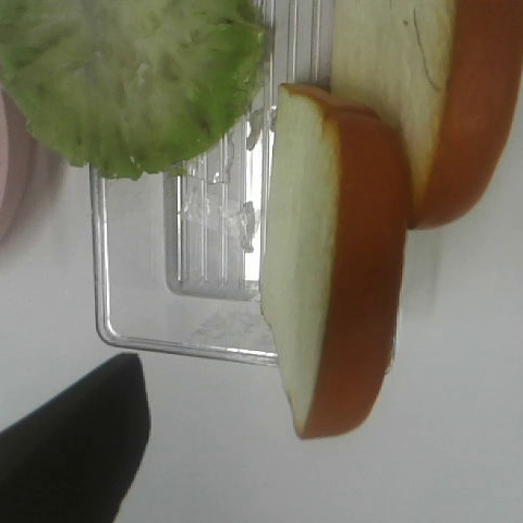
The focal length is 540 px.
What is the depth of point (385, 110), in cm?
16.8
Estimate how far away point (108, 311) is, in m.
0.30
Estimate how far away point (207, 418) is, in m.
0.31
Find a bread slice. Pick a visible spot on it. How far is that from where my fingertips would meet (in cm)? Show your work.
Where the fingertips would meet: pixel (338, 383), depth: about 12.0 cm
Bread slice: pixel (339, 207), depth: about 13.9 cm
Forward = object depth - fingertip depth = 13.9 - 12.0 = 1.9 cm
Right of the fingertips: about 0.0 cm
Down from the fingertips: about -4.0 cm
Distance = sqrt(forward^2 + right^2 + down^2) = sqrt(1.9^2 + 0.0^2 + (-4.0)^2) = 4.4 cm
